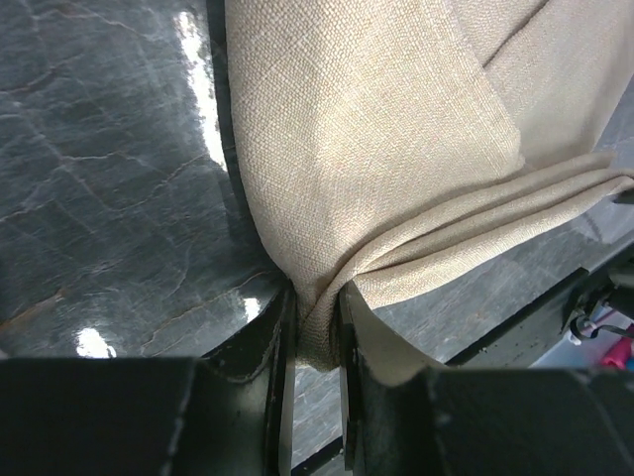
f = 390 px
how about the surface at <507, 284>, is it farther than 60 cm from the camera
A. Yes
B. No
B.

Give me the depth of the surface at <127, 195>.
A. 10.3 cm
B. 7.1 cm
A.

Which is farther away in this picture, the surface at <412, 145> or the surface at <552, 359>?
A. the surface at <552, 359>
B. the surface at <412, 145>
A.

